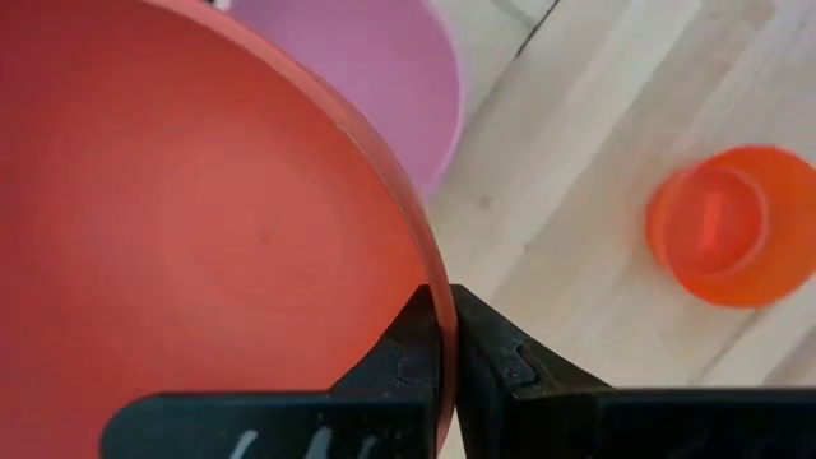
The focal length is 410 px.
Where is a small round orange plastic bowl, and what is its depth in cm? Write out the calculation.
Location: (732, 208)
Edges: (731, 149), (731, 305)
Apparent size = 305 − 149 = 156 px
True size ≈ 11.8 cm
Depth = focal length × true size / apparent size = 410 × 11.8 / 156 = 31.0 cm
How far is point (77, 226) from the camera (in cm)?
13.3
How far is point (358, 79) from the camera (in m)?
0.23
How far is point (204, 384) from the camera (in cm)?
14.7
